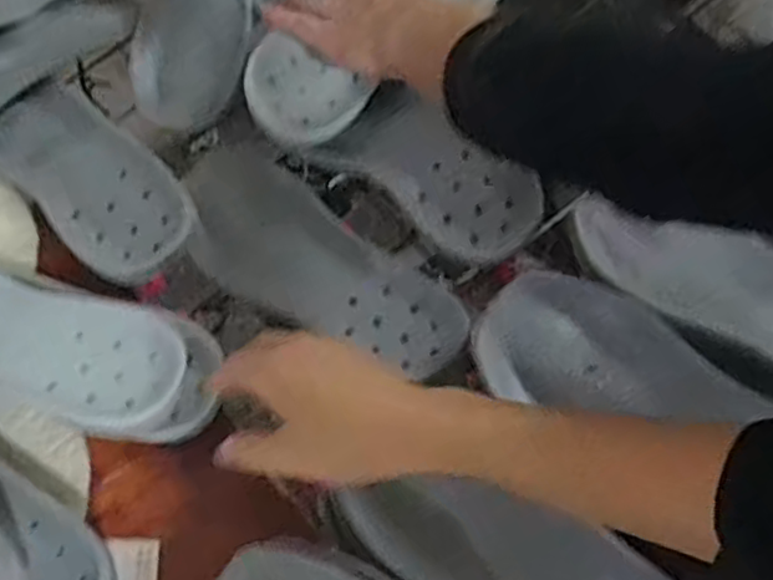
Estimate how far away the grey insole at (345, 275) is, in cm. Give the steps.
Edge pixels: (188, 171), (446, 367)
Actual size ≈ 25.4 cm
Size in the image = √((446 − 188)² + (367 − 171)²) = 324 px
Focal length ≈ 790 px
Distance from the camera = focal length × actual size ÷ size in the image = 790 × 25.4 ÷ 324 = 61.9 cm
